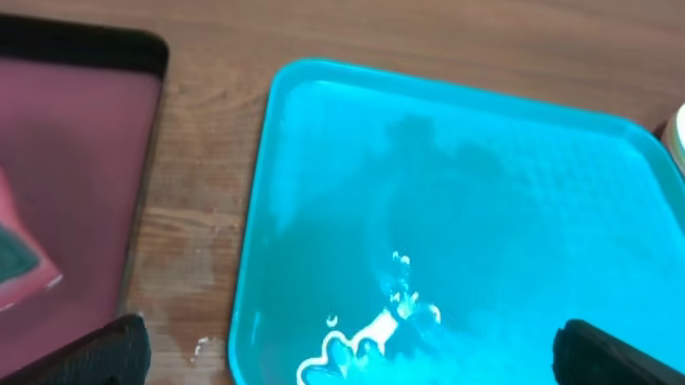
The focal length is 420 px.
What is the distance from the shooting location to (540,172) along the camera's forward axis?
0.389 meters

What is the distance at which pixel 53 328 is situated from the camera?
0.237m

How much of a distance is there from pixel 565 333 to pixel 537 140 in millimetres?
361

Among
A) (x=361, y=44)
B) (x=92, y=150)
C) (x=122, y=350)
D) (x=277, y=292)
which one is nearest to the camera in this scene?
(x=122, y=350)

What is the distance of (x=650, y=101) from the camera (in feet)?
1.647

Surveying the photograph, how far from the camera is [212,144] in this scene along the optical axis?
0.334 metres

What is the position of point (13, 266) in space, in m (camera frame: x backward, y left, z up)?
(-0.228, 0.176, -0.040)

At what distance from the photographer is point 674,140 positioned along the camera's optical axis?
424 mm

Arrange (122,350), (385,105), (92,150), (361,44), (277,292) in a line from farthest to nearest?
(361,44), (385,105), (92,150), (277,292), (122,350)

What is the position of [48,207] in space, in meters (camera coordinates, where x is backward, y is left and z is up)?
(-0.275, 0.190, -0.010)

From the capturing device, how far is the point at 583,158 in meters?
0.412

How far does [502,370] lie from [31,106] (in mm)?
385

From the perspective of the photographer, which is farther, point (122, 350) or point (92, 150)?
point (92, 150)

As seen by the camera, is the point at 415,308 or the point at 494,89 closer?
the point at 415,308

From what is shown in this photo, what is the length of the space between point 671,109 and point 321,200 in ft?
1.546

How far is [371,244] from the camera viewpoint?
0.310 m

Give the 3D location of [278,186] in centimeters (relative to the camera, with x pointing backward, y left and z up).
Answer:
(-32.1, 4.8, 0.4)

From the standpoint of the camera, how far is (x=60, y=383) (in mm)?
68

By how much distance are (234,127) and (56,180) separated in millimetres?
129

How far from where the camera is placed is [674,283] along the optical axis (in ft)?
1.146

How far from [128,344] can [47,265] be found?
19.4 centimetres

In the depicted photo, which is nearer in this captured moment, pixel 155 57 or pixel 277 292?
pixel 277 292

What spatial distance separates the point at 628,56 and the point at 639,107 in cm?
10.9
